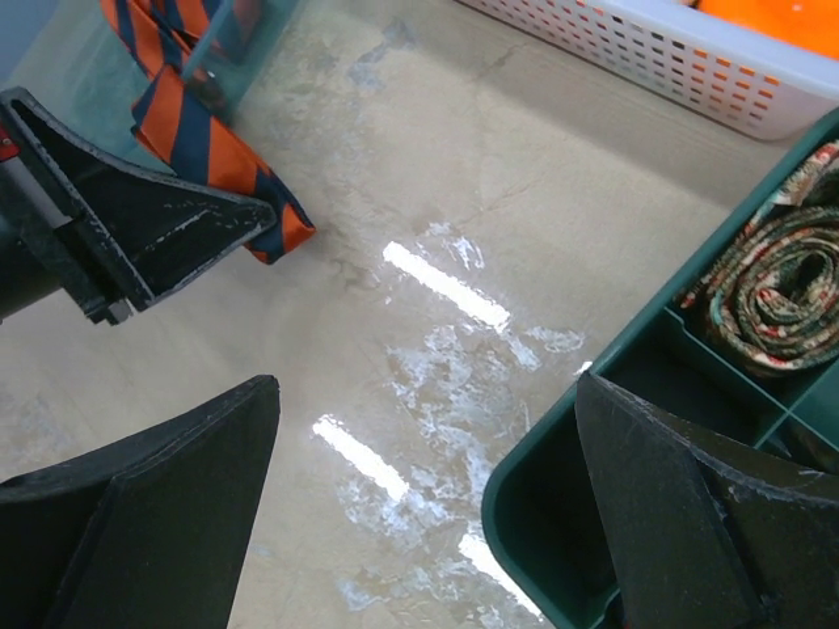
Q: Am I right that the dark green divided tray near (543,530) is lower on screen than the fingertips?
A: yes
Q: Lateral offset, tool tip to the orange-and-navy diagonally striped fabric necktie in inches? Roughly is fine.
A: left by 8 inches
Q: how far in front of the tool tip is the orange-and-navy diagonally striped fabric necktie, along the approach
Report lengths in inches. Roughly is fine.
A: approximately 13 inches
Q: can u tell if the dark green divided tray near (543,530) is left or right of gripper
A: right
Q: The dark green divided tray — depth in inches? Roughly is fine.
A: approximately 9 inches
